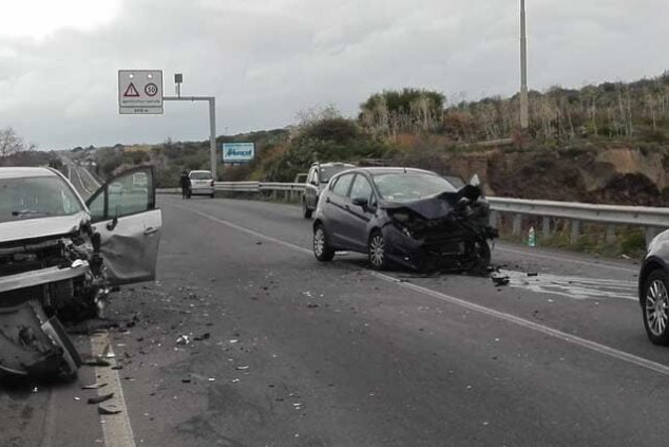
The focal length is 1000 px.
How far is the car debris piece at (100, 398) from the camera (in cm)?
768.8
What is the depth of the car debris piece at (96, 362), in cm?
906.2
